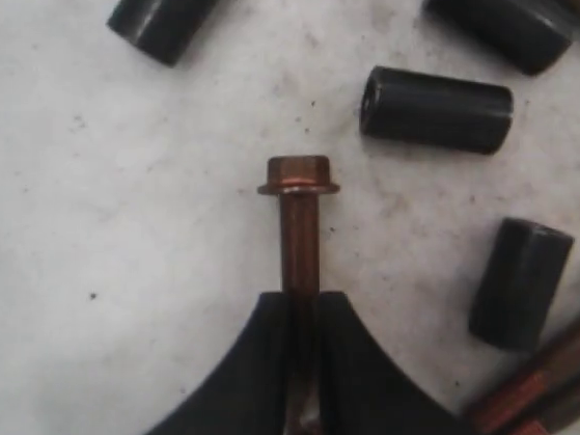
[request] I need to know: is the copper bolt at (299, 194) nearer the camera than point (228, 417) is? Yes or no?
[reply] No.
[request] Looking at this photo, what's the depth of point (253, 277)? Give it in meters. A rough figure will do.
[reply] 0.13 m.
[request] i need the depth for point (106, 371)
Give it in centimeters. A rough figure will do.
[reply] 13 cm.
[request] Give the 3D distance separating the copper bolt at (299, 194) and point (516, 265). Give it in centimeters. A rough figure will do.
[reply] 5 cm.
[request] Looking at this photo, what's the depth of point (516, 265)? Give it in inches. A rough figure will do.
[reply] 5 in.
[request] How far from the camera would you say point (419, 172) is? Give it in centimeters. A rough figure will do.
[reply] 13 cm.
